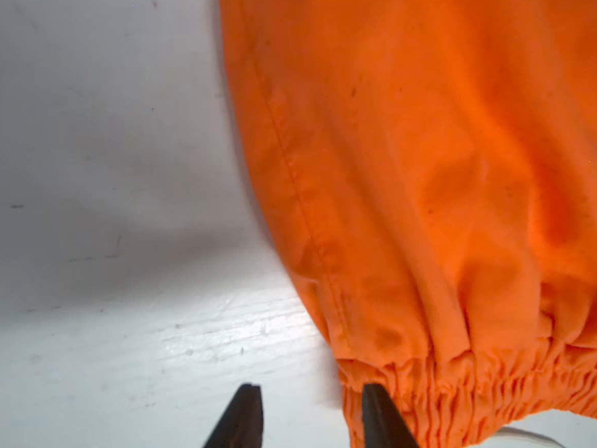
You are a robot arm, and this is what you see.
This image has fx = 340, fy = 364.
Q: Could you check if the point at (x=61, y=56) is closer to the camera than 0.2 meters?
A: Yes.
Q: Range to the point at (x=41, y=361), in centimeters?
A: It's 13.0 centimeters away.
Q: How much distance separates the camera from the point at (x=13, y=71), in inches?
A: 4.4 inches, roughly.
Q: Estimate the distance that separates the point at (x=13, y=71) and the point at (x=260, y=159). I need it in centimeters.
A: 8.1 centimeters
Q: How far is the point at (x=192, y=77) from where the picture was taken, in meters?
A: The depth is 0.124 meters.
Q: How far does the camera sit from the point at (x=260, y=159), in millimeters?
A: 119 millimeters.
